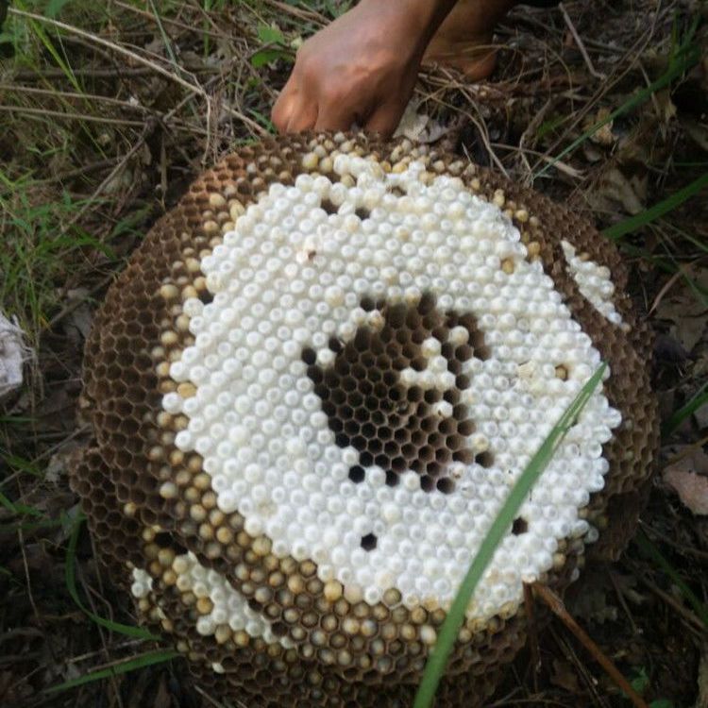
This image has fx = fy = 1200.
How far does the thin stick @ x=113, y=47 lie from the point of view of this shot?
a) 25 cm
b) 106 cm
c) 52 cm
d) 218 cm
b

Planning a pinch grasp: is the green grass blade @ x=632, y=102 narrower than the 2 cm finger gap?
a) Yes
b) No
a

